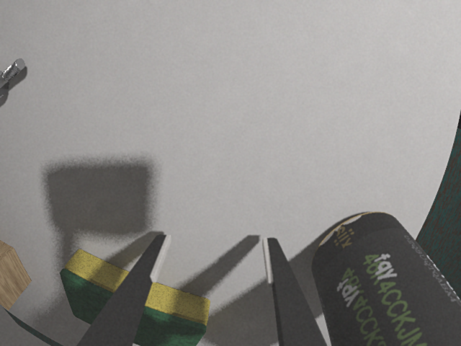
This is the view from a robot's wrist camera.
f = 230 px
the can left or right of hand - Right.
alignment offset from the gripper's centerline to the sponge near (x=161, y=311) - Left: 38 millimetres, down: 58 millimetres.
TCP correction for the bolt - Left: 125 millimetres, up: 98 millimetres.
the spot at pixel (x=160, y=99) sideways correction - Left: 25 millimetres.
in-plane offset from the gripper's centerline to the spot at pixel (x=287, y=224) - Right: 38 millimetres, up: 2 millimetres.
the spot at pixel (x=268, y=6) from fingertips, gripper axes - Right: 23 millimetres, up: 110 millimetres, forward: 11 millimetres.
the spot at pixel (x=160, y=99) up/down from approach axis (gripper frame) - Up: 68 millimetres.
